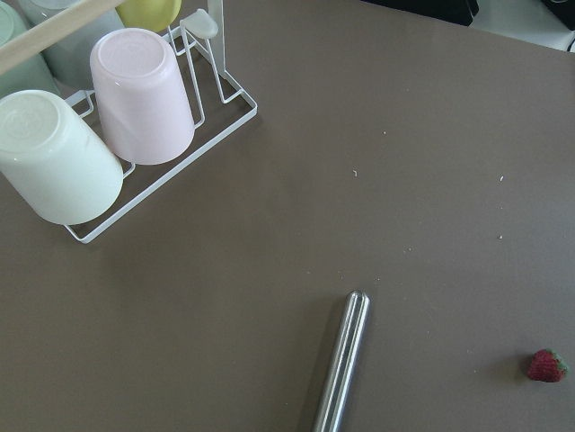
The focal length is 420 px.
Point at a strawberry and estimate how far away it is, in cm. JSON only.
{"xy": [548, 368], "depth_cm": 41.1}
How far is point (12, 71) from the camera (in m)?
0.29
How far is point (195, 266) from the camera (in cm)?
41.4
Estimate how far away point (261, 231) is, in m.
0.43
